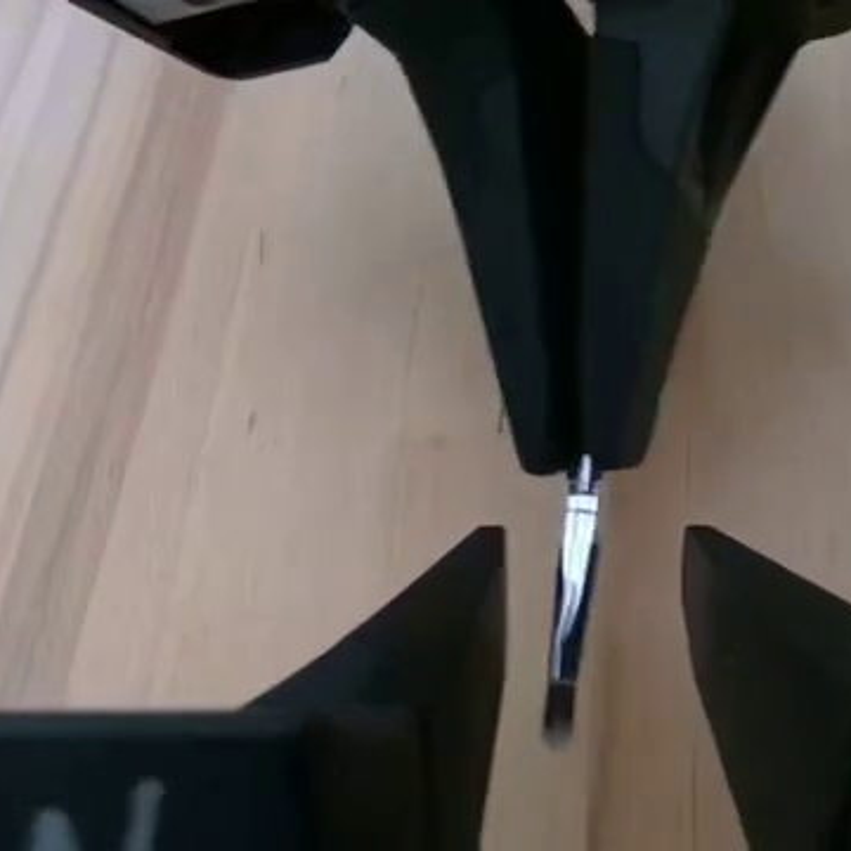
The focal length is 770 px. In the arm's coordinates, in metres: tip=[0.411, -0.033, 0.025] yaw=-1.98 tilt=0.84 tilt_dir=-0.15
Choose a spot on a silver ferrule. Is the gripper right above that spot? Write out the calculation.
Silver ferrule: pixel (580, 483)
Going straight down, the gripper lands at: (599, 566)
Error right in the picture ~ 0.000 m
Error up in the picture ~ 0.008 m
Picture right, in the arm's axes = (cos(yaw), sin(yaw)) = (cos(-1.98), sin(-1.98)) = (-0.398, -0.917)
Picture up, in the arm's axes = (-sin(yaw), cos(yaw)) = (0.917, -0.398)
Move = error right * picture right + error up * picture up = 0.000 * (-0.398, -0.917) + 0.008 * (0.917, -0.398) = (0.007, -0.003) m
New position = tip + move = (0.411, -0.033) + (0.007, -0.003) = (0.418, -0.036) m
Length of the move = sqrt(0.007**2 + (-0.003)**2) = 0.008 m
Lined up (within 0.02 m)? 0.008 < 0.02, so yes
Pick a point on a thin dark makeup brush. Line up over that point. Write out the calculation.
Thin dark makeup brush: pixel (573, 589)
Going straight down, the gripper lands at: (599, 566)
Error right in the picture ~ -0.002 m
Error up in the picture ~ -0.005 m
Picture right, in the arm's axes = (cos(yaw), sin(yaw)) = (cos(-1.98), sin(-1.98)) = (-0.398, -0.917)
Picture up, in the arm's axes = (-sin(yaw), cos(yaw)) = (0.917, -0.398)
Move = error right * picture right + error up * picture up = -0.002 * (-0.398, -0.917) + (-0.005) * (0.917, -0.398) = (-0.004, 0.004) m
New position = tip + move = (0.411, -0.033) + (-0.004, 0.004) = (0.407, -0.029) m
Length of the move = sqrt((-0.004)**2 + 0.004**2) = 0.006 m
Already lined up (within 0.02 m)? 0.006 < 0.02, so yes
